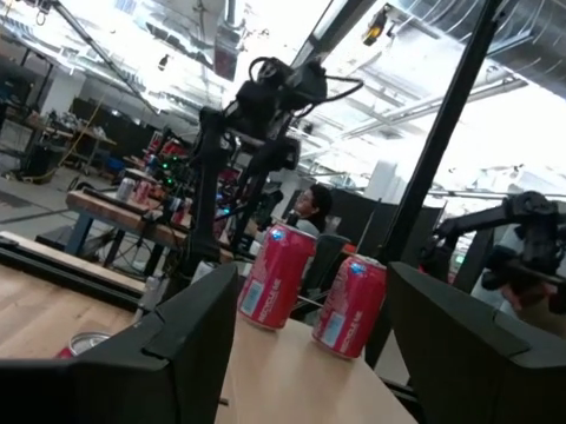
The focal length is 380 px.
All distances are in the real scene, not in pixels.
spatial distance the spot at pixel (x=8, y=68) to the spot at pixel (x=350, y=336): 6.17 m.
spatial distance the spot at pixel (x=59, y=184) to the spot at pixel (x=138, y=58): 2.07 m.
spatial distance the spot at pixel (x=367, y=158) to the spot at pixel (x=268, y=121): 4.79 m.
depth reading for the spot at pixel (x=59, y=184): 5.25 m.
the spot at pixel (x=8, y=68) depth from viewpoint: 4.97 m.
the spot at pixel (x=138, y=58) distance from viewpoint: 5.31 m.
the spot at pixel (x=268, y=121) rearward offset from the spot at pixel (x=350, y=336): 0.15 m.
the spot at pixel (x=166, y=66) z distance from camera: 5.36 m.
